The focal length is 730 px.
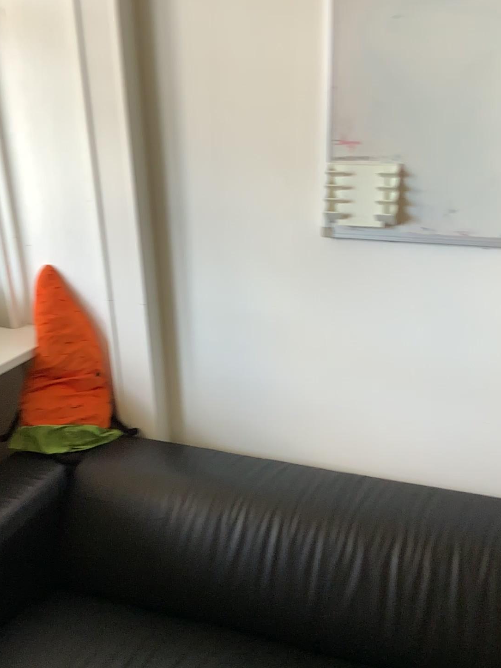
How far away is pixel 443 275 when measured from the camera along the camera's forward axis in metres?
1.61

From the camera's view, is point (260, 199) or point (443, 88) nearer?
point (443, 88)

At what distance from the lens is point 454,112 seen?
1.47 metres

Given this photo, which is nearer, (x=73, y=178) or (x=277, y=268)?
(x=277, y=268)

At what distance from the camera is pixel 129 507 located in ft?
5.86

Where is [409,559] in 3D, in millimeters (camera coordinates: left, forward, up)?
(-342, 1558, -485)

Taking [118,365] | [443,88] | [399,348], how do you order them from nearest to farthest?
[443,88]
[399,348]
[118,365]

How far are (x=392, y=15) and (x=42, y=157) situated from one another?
0.95 meters

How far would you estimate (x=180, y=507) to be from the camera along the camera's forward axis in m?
1.75

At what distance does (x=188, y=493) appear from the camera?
1.77 metres

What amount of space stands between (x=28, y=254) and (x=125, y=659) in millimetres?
1092

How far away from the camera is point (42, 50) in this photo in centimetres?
181

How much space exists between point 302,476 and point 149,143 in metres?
0.91

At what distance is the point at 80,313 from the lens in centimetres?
200

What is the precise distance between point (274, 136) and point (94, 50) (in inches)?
18.2

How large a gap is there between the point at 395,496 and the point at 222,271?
0.70 m

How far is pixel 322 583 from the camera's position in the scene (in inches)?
63.5

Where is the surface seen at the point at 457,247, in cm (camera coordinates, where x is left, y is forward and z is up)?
(-44, 157, 18)

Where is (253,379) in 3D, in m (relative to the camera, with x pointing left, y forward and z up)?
(-0.01, 1.90, -0.12)

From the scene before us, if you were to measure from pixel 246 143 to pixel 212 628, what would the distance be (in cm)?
113

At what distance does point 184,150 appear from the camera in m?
1.77

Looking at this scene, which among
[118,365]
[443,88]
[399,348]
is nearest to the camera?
[443,88]

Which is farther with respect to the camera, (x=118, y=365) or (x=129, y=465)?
(x=118, y=365)
